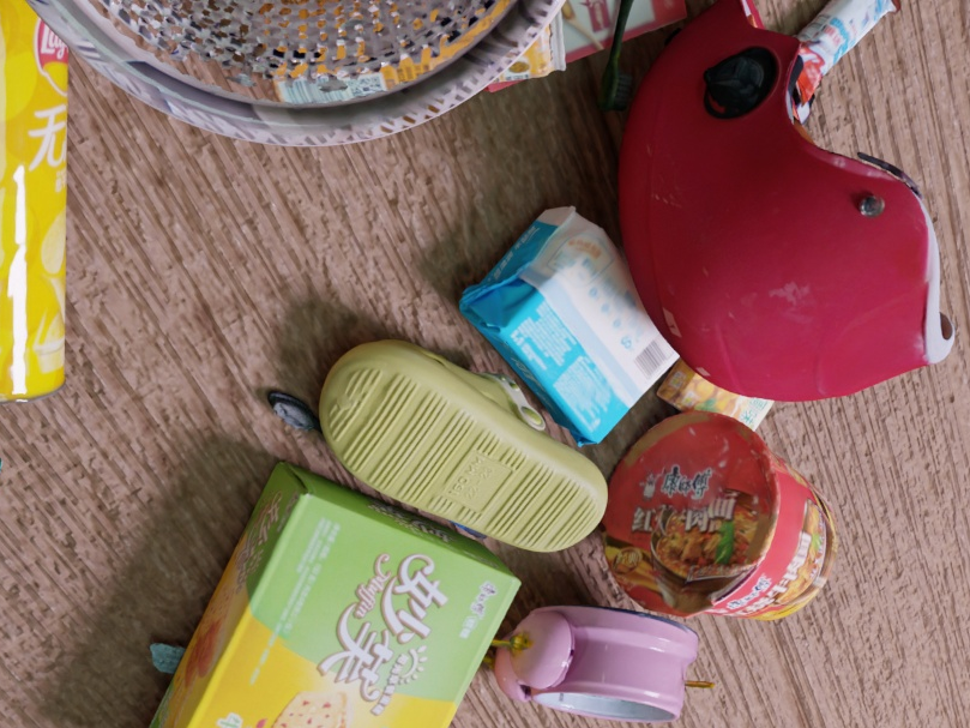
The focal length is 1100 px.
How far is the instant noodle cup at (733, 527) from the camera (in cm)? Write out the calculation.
Opposite edges: (601, 524), (834, 524)
Real span: about 15.9 cm
Span in pixels = 834 - 601 = 233 px
Distance from the camera = focal length * real span / span in pixels = 1100 * 15.9 / 233 = 75.1 cm
